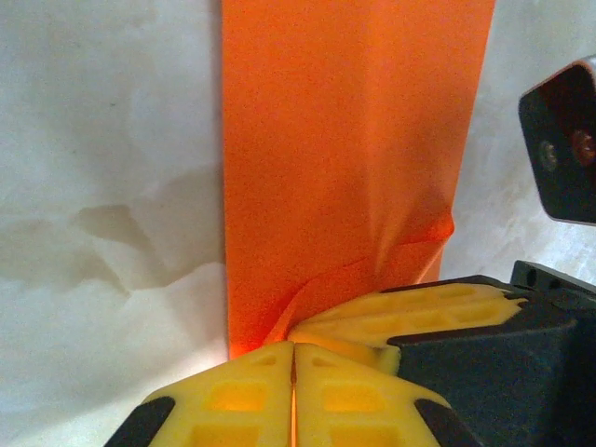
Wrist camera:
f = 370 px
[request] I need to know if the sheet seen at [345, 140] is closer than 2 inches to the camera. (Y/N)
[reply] N
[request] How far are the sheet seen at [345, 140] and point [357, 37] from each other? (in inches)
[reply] 1.0 inches
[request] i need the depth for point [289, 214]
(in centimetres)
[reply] 9.7 centimetres
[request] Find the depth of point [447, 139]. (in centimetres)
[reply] 12.7 centimetres
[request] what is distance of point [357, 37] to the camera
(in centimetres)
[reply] 9.0 centimetres
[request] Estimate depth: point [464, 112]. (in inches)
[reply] 5.0 inches
